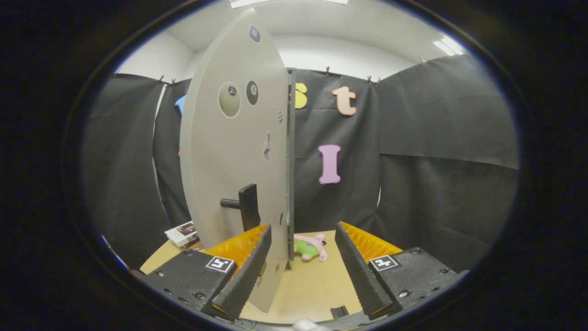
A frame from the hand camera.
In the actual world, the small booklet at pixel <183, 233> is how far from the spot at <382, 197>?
Around 1.339 m
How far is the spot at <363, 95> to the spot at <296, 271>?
Around 1.370 m
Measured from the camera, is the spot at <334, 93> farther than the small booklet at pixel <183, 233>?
Yes
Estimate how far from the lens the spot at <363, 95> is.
Around 0.952 m
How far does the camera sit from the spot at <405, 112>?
Around 0.718 m
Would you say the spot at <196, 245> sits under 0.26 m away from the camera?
No
